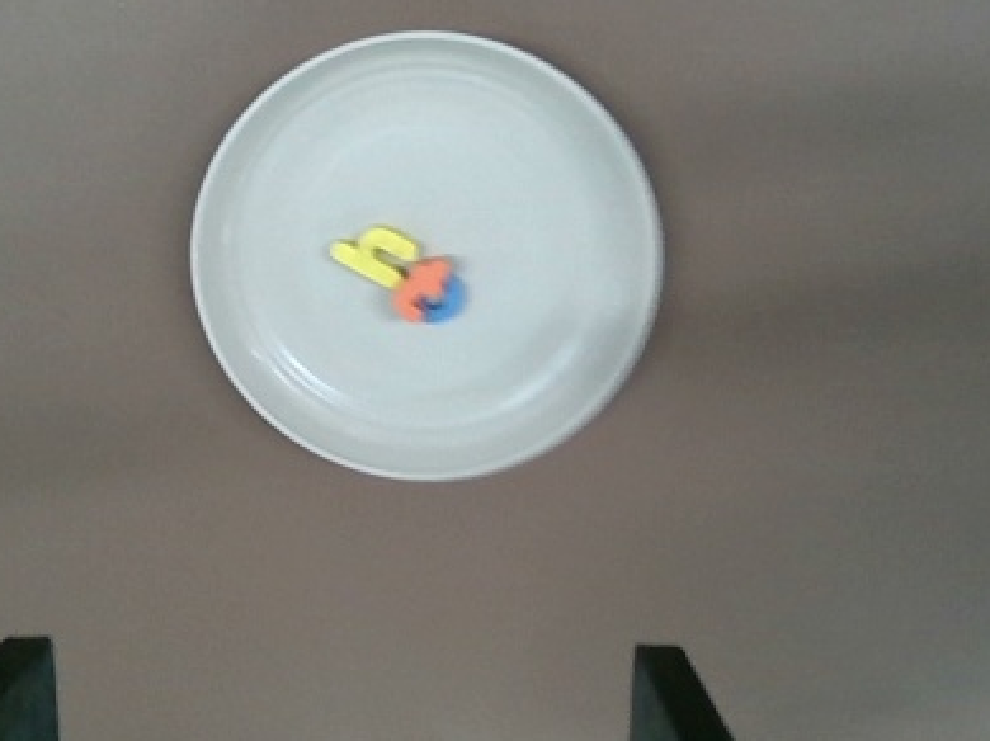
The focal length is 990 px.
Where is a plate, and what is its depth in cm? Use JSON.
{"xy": [475, 178], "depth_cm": 42.5}
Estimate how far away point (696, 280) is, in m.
0.44
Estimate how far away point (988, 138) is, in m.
0.42
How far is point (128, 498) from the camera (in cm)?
48.7
